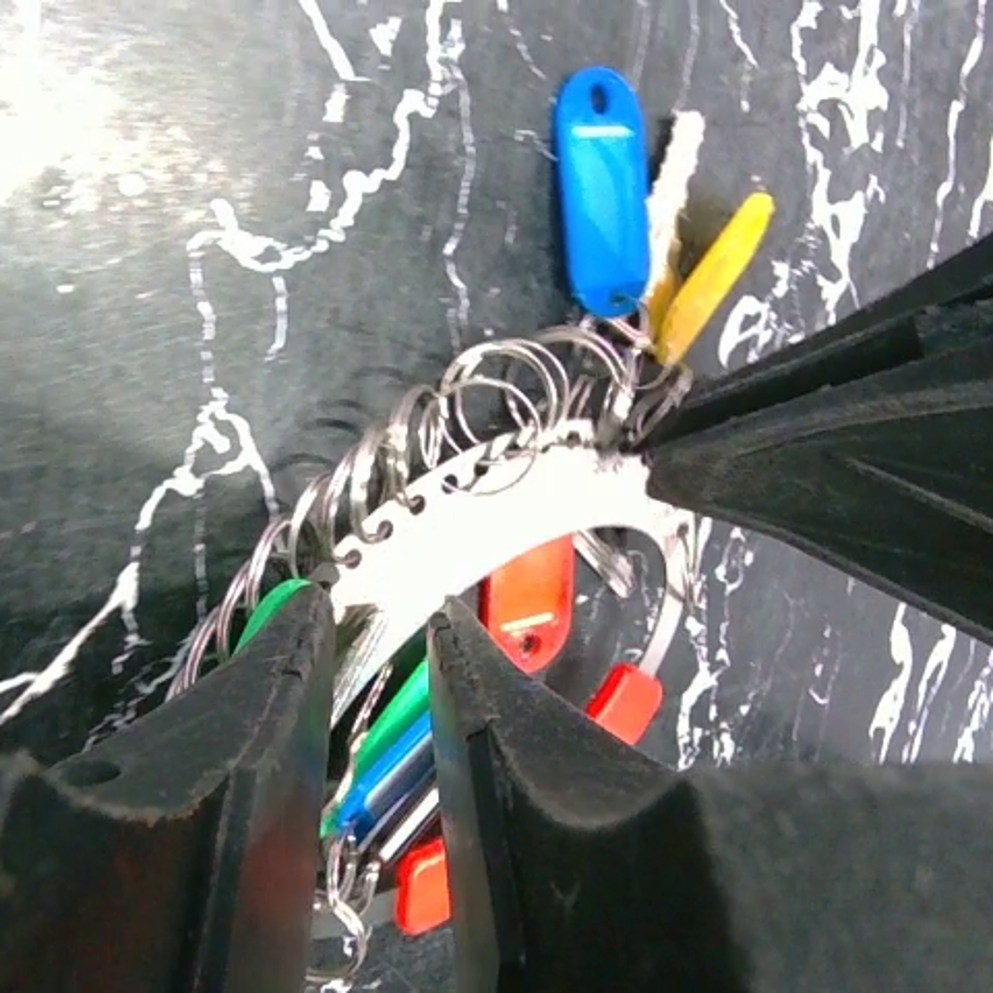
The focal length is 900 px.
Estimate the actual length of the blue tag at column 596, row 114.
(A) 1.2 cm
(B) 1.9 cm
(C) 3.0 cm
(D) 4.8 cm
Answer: D
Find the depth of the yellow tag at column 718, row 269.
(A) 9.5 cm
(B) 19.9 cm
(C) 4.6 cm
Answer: B
